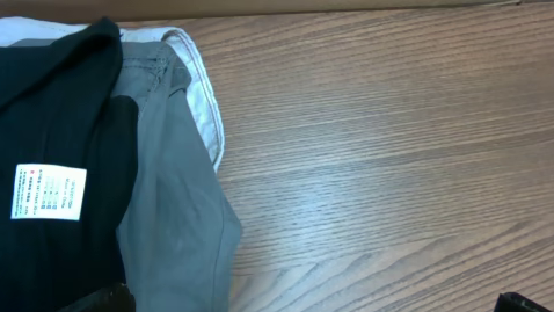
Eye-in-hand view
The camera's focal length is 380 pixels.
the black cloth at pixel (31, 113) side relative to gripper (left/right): left
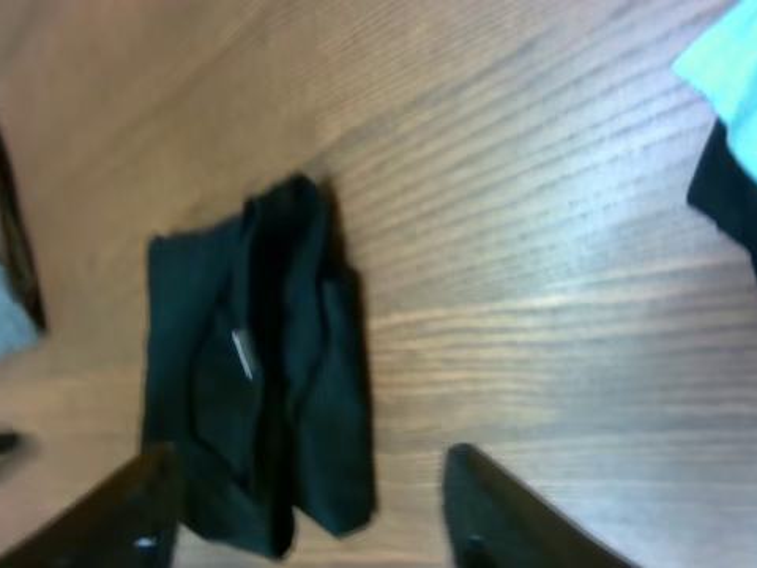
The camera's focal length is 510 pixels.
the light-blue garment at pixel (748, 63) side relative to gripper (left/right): right
